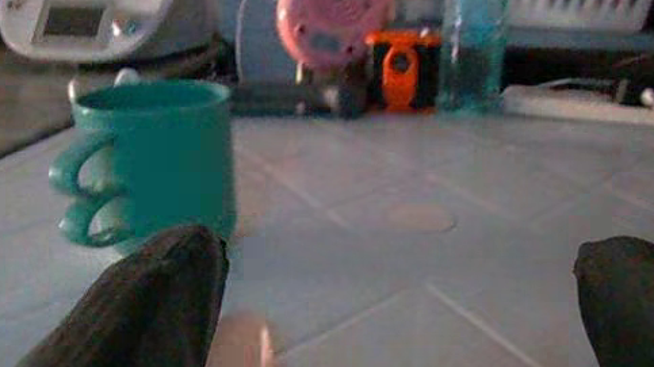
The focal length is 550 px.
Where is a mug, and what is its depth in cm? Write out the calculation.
Pixel: (156, 163)
Endpoints: (52, 164), (233, 155)
Span in the image = √((233 − 52)² + (164 − 155)²) = 181 px
True span ≈ 8.6 cm
Distance = focal length × true span ÷ span in the image = 550 × 8.6 ÷ 181 = 26.1 cm
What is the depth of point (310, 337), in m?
0.249
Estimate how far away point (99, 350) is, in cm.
6.2
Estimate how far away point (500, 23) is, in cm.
56.7
